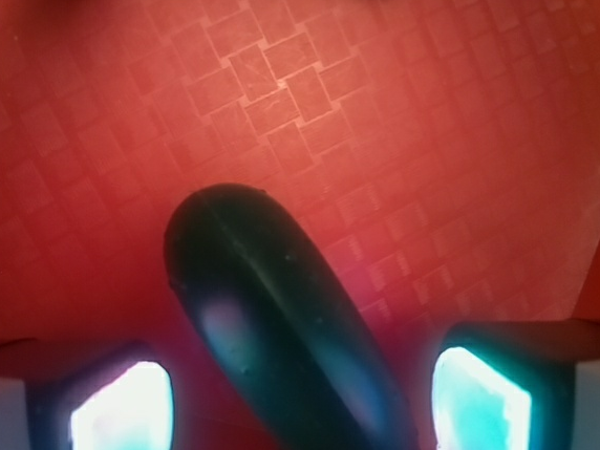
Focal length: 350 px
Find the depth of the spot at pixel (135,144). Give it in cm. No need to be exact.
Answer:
Maybe 7 cm.
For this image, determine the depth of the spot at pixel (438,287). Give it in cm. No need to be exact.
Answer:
Somewhere near 8 cm.
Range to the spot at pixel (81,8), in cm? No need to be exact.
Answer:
Somewhere near 6 cm.
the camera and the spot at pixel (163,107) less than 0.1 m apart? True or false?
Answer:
True
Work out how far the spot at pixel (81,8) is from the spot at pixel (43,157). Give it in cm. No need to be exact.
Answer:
Looks like 3 cm.
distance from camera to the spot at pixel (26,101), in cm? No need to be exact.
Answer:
Maybe 6 cm.
